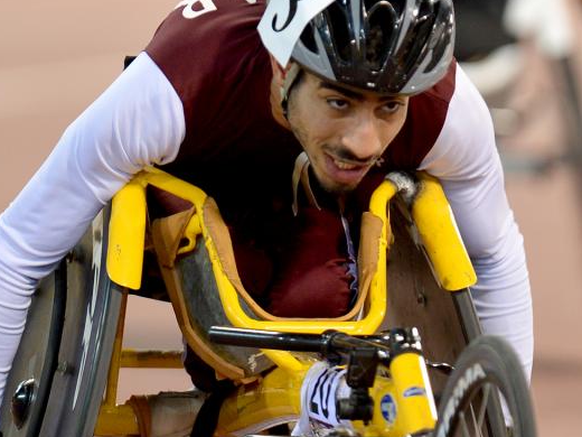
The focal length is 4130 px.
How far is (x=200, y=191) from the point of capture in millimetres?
8188

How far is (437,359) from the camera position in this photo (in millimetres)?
8585

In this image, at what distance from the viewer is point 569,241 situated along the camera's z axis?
2030 centimetres

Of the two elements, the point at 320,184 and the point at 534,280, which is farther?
the point at 534,280

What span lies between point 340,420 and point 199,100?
727 millimetres

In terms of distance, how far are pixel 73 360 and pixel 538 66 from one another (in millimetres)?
16345

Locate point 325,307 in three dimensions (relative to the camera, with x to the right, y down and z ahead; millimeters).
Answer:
(69, 179, 8297)

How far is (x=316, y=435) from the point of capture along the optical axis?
790 centimetres

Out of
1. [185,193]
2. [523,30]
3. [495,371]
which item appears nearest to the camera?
[495,371]

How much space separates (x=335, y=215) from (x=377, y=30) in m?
0.89

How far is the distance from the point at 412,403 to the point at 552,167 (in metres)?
9.09

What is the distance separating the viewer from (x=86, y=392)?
7.97 meters

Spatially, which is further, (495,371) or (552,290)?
(552,290)

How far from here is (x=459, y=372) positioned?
710 centimetres

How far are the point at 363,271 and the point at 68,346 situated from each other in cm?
67

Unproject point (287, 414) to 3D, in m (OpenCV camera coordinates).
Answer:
(-0.01, 0.39, 8.15)

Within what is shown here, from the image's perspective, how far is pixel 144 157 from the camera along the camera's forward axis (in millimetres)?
7969

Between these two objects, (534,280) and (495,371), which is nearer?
(495,371)

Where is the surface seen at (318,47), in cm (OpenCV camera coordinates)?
(5, -31, 757)

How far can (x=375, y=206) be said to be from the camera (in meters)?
8.19

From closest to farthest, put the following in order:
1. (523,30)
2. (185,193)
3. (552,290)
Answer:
(185,193) < (523,30) < (552,290)

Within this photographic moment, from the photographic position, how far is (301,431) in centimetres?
797

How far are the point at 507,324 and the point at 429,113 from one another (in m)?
0.86
